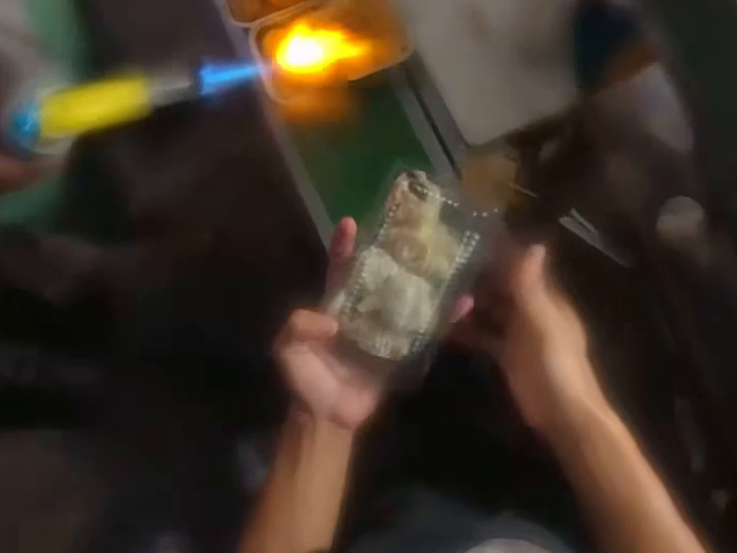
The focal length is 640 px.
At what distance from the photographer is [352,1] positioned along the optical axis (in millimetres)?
630

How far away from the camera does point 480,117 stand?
0.620m

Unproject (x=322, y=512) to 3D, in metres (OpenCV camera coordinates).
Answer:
(-0.039, 0.193, 0.501)

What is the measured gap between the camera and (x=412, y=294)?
46.8cm

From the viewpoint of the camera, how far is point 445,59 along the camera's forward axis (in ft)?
2.057

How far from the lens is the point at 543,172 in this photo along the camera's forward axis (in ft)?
2.012

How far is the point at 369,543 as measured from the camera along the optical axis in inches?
17.22

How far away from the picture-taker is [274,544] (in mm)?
489

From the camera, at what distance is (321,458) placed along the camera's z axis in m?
0.506

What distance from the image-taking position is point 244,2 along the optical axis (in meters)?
0.626
